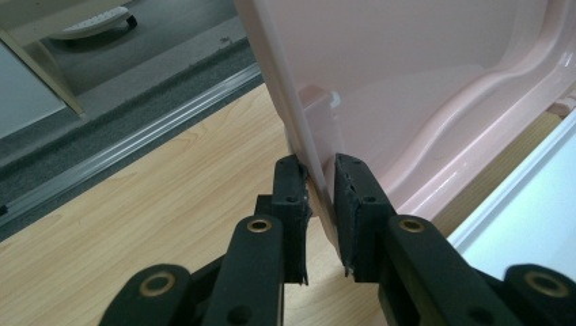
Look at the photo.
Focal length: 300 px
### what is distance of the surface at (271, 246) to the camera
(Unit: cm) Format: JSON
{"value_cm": 6.4}

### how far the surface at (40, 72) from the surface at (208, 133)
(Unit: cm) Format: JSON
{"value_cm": 113.9}

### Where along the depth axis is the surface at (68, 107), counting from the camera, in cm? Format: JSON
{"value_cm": 122.5}

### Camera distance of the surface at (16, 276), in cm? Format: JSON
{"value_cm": 28.1}

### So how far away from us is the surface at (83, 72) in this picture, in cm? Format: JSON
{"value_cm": 141.3}

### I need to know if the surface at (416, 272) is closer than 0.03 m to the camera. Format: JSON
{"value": false}

